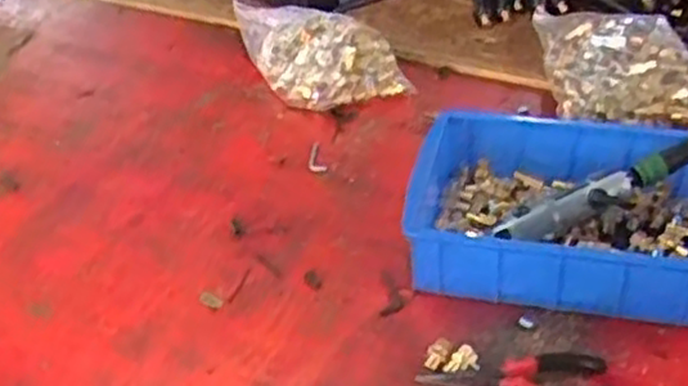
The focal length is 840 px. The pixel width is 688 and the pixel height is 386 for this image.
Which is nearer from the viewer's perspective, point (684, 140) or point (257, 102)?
point (684, 140)

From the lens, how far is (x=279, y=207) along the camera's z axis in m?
0.944

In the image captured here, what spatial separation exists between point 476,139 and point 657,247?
0.216 metres

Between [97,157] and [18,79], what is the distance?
0.200m

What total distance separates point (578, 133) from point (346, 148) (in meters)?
0.273

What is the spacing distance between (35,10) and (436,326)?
0.965 meters

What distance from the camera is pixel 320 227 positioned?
0.914 meters

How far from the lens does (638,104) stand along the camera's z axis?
3.232ft

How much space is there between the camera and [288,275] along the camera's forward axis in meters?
0.845

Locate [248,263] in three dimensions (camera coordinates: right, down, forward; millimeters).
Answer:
(-99, 74, 875)

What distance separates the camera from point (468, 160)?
2.982 ft

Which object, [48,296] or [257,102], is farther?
[257,102]

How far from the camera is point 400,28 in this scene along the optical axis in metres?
1.210

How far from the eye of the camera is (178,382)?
76.0cm

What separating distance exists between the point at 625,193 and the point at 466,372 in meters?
0.260

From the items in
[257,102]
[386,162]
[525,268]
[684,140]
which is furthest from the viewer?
[257,102]

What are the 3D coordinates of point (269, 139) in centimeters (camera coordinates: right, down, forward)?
(-9.4, -6.5, 107.2)

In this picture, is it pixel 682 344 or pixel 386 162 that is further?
pixel 386 162

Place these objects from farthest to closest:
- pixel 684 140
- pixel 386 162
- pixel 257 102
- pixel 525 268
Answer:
pixel 257 102, pixel 386 162, pixel 684 140, pixel 525 268

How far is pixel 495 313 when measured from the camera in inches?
30.77

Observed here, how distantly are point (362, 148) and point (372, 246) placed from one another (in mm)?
158

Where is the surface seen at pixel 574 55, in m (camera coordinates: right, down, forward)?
(0.285, -0.167, 1.061)

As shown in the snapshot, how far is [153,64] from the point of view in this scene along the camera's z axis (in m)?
1.239
